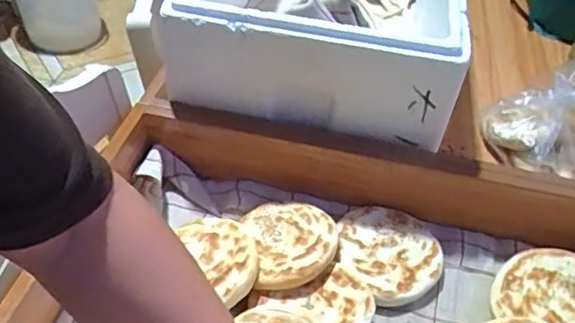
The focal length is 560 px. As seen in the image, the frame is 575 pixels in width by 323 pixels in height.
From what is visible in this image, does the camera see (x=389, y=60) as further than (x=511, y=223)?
No

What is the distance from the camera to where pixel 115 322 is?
35.6 centimetres

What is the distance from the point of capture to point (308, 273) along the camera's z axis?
1.899 feet

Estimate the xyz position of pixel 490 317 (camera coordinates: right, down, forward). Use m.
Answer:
(0.220, 0.169, 0.607)

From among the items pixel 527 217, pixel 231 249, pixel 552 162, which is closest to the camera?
pixel 231 249

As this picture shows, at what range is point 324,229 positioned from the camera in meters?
0.624

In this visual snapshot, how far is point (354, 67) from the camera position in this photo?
24.37 inches

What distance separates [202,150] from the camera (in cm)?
68.4

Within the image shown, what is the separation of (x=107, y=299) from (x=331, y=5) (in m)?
0.405

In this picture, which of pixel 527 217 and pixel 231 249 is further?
pixel 527 217

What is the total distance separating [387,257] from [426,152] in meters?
0.133

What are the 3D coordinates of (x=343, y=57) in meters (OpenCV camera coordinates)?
(0.061, -0.113, 0.612)

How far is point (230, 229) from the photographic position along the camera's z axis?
0.608 m

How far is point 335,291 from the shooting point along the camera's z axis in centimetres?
58.0

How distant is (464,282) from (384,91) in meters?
0.238

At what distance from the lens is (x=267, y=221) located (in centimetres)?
64.5

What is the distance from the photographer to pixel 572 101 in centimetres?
79.9

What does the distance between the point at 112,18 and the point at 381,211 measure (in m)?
1.819

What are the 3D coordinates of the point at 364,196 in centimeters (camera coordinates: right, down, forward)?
(9.4, 4.3, 68.4)

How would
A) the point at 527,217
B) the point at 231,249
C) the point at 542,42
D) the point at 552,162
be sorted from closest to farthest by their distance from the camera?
the point at 231,249 < the point at 527,217 < the point at 552,162 < the point at 542,42

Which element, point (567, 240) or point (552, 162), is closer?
point (567, 240)

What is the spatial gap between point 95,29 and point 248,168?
1.564 m

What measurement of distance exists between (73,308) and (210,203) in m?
0.325
